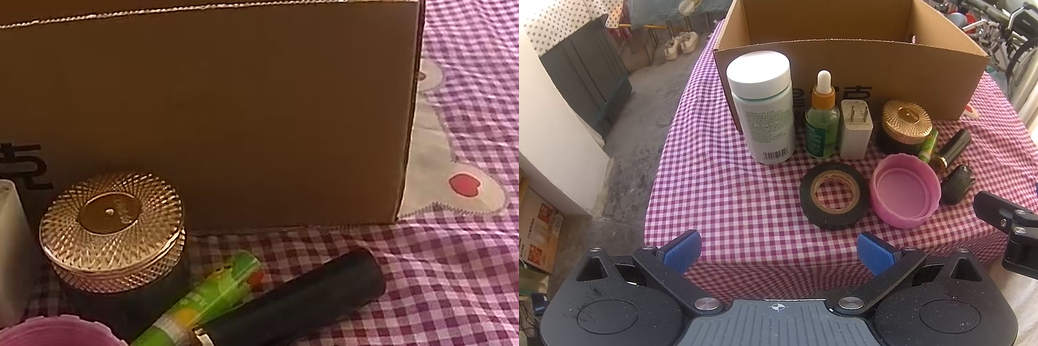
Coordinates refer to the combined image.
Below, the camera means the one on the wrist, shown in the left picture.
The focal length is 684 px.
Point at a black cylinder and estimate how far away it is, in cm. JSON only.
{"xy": [297, 311], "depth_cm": 24.7}
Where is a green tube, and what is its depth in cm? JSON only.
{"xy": [196, 311], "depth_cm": 25.4}
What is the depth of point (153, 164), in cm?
27.4
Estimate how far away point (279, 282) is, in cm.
27.9
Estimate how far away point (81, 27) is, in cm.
22.8
